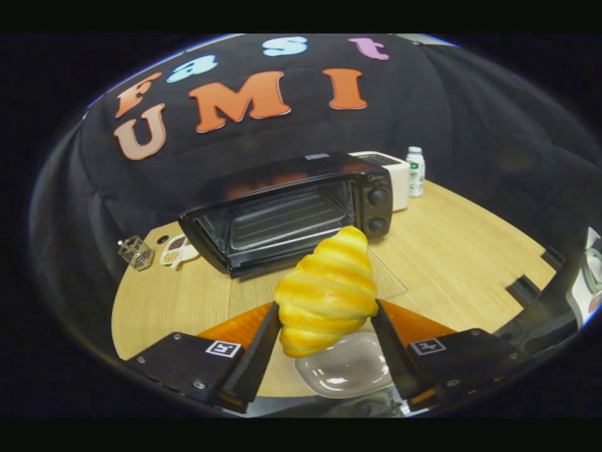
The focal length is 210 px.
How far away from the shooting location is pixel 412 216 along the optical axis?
1.549 feet

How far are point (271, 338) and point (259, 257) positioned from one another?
0.284 m

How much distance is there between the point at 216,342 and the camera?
76 mm

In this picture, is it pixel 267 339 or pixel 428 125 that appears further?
pixel 428 125

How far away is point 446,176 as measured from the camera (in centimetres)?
90.0

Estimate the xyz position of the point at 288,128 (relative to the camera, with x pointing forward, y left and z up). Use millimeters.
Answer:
(740, 60, 448)

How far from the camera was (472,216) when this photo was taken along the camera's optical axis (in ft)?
1.383

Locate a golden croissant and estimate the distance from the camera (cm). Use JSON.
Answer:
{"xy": [327, 288], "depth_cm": 12.3}

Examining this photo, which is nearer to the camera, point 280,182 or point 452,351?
point 452,351

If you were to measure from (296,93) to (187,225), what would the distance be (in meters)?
0.701

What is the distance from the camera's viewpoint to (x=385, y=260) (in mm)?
358

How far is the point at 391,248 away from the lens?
38.3cm

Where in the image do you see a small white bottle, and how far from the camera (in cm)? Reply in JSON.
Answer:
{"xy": [415, 171], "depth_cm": 51.2}

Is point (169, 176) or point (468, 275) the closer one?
point (468, 275)

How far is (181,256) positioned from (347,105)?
2.801 ft

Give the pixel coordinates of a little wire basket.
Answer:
[135, 250]

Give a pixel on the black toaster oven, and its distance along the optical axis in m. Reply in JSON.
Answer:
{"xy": [289, 209], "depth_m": 0.493}

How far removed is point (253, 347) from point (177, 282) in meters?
0.424

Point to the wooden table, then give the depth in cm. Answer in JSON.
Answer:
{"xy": [459, 250], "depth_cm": 33.3}

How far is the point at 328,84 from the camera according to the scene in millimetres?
625

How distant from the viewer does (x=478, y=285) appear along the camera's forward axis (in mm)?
252

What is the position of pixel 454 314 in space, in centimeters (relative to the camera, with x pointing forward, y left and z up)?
(22.4, -23.7, -16.0)

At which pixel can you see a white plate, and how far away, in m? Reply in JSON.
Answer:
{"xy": [349, 368], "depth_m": 0.195}
